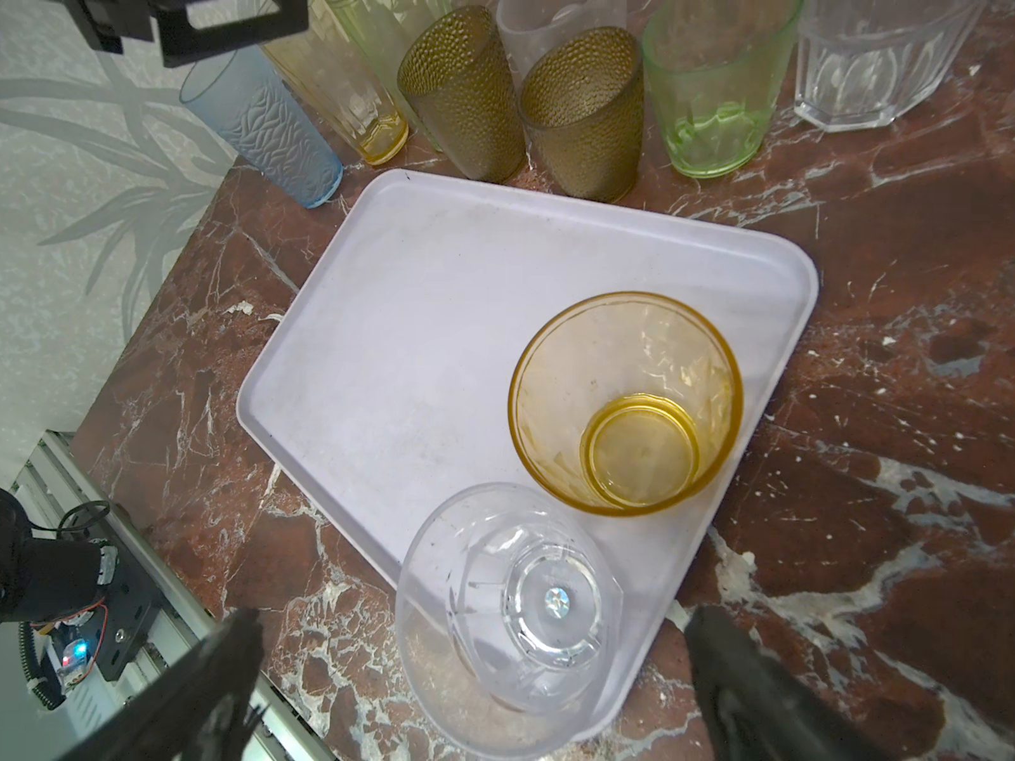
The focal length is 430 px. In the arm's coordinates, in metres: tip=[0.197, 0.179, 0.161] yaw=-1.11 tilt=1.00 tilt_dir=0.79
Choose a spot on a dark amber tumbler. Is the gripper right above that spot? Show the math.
Dark amber tumbler: pixel (568, 128)
Going straight down, the gripper lands at: (606, 620)
Gap right in the picture ≈ 0.024 m (measured in the arm's xy plane; from this camera angle, the point appears left of the landing spot)
Gap up in the picture ≈ 0.235 m
Picture right, in the arm's axes = (cos(yaw), sin(yaw)) = (cos(-1.11), sin(-1.11)) = (0.445, -0.896)
Picture up, in the arm's axes = (-sin(yaw), cos(yaw)) = (0.896, 0.445)
Move = gap right × picture right + gap up × picture up = 0.024 × (0.445, -0.896) + 0.235 × (0.896, 0.445) = (0.221, 0.083) m
Goal = tip + move = (0.197, 0.179) + (0.221, 0.083) = (0.418, 0.262) m
Distance to move = √(0.221² + 0.083²) = 0.236 m
Lined up (within 0.02 m)? 0.236 ≥ 0.02, so no
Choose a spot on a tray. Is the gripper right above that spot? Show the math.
Tray: pixel (453, 262)
Going straight down, the gripper lands at: (606, 620)
Gap right in the picture ≈ -0.092 m
Gap up in the picture ≈ 0.244 m
Picture right, in the arm's axes = (cos(yaw), sin(yaw)) = (cos(-1.11), sin(-1.11)) = (0.445, -0.896)
Picture up, in the arm's axes = (-sin(yaw), cos(yaw)) = (0.896, 0.445)
Move = gap right × picture right + gap up × picture up = -0.092 × (0.445, -0.896) + 0.244 × (0.896, 0.445) = (0.178, 0.191) m
Goal = tip + move = (0.197, 0.179) + (0.178, 0.191) = (0.375, 0.370) m
Distance to move = √(0.178² + 0.191²) = 0.261 m
Lined up (within 0.02 m)? 0.261 ≥ 0.02, so no
